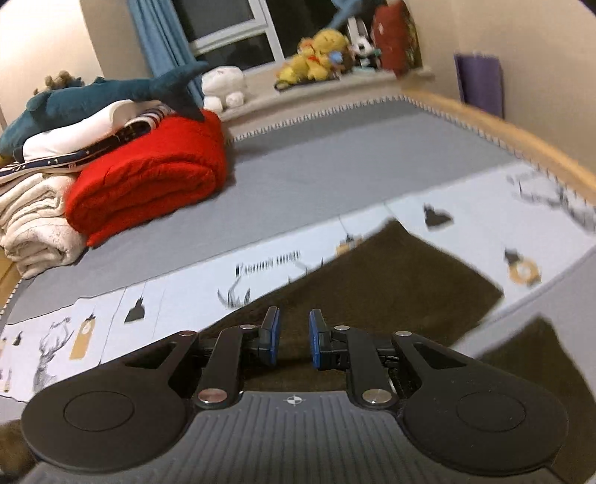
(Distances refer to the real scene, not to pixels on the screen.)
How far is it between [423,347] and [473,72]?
1.272 meters

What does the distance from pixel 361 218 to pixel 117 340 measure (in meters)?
0.541

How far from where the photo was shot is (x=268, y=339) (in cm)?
9.7

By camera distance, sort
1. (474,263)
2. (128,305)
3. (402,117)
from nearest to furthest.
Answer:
(474,263) → (128,305) → (402,117)

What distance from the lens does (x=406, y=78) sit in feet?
3.558

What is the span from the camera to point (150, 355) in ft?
0.237

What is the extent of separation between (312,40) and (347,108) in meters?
0.530

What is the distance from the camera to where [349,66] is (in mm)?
1193

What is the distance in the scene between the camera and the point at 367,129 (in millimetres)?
889

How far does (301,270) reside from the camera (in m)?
0.468

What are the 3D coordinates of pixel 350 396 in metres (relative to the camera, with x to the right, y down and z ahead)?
(0.012, 0.034, 0.059)

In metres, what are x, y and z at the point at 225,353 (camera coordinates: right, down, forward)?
(-0.021, 0.030, 0.078)

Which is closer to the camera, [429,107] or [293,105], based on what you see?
[429,107]

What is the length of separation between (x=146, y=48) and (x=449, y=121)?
181.9cm

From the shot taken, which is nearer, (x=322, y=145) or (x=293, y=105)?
(x=322, y=145)

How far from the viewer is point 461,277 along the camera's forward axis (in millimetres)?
351

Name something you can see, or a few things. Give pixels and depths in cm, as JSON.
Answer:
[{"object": "blue shark plush", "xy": [93, 96], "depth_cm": 68.5}, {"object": "pants", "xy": [392, 289], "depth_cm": 38.1}, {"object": "windowsill", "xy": [356, 80], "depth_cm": 108.4}, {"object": "wooden bed rail", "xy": [502, 127], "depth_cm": 61.5}, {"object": "folded red blanket", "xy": [148, 175], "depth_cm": 68.0}]

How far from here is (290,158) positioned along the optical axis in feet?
2.819
